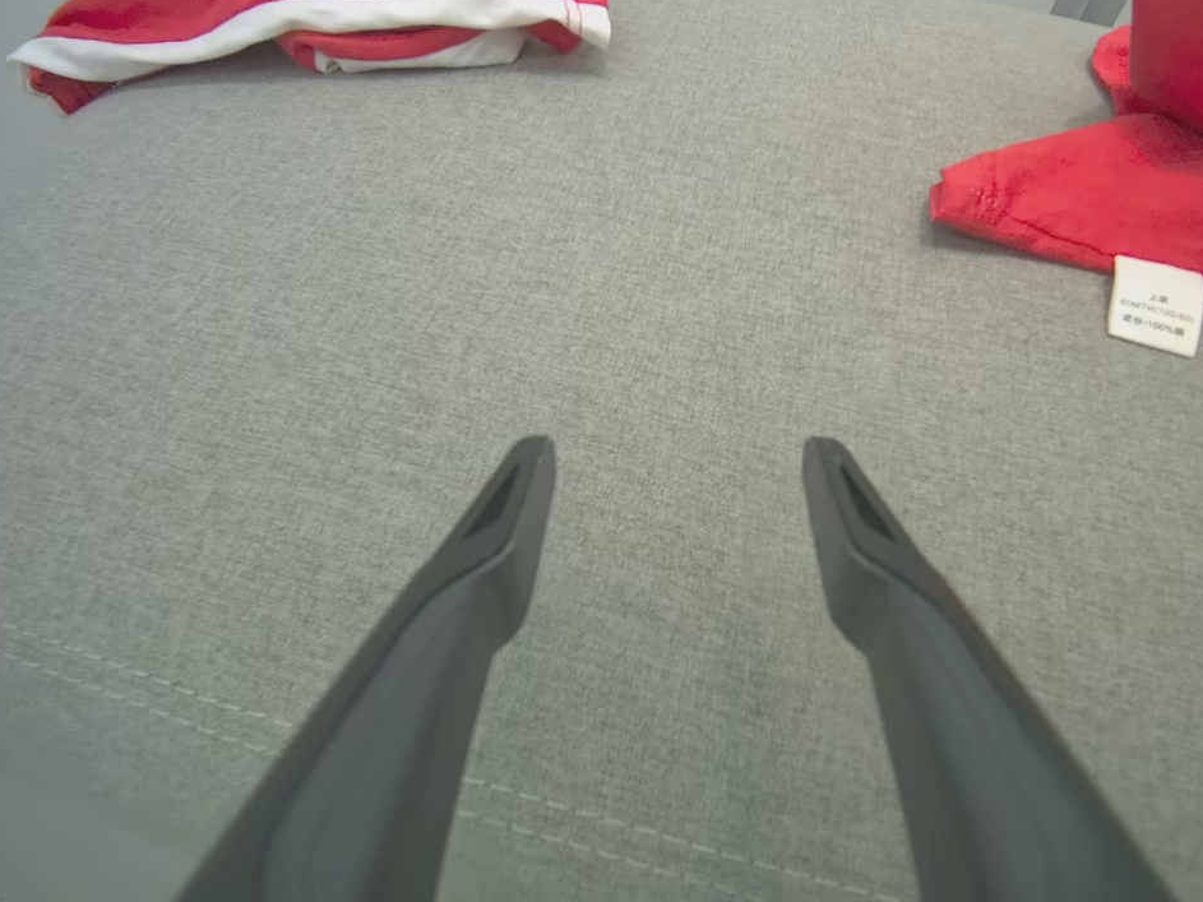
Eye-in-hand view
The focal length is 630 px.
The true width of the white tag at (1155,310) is 1.1 in.
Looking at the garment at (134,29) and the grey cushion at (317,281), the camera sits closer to the grey cushion.
